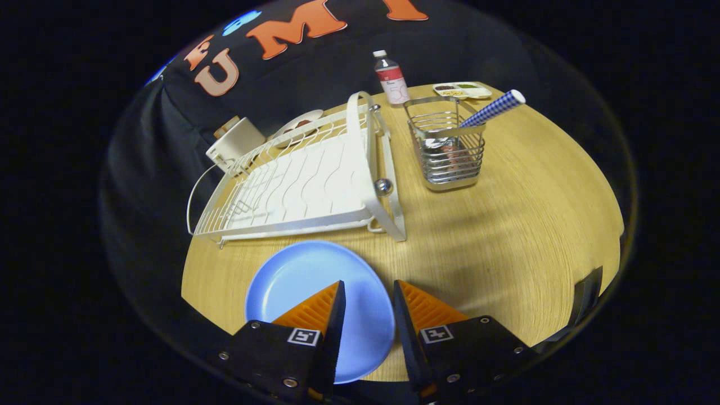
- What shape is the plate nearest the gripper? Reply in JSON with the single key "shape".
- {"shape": "round"}
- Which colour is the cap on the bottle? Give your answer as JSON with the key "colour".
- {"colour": "white"}
- I want to know how far the small tray at pixel (462, 90) is from the camera. Answer in cm. Use a full sentence.
- The small tray at pixel (462, 90) appears at a camera distance of 32.8 centimetres.
- If you measured straight from the spoon at pixel (494, 107) to the blue plate at pixel (303, 281) with a ruler, what would you get in cm? Use a full sentence.
- Going straight from the spoon at pixel (494, 107) to the blue plate at pixel (303, 281) covers 26.1 centimetres.
- How far into the scene is the spoon at pixel (494, 107), counting from the camera in cm? Use a full sentence.
- In camera coordinates, the spoon at pixel (494, 107) has a depth of 8.7 centimetres.
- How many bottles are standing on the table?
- Just one bottle
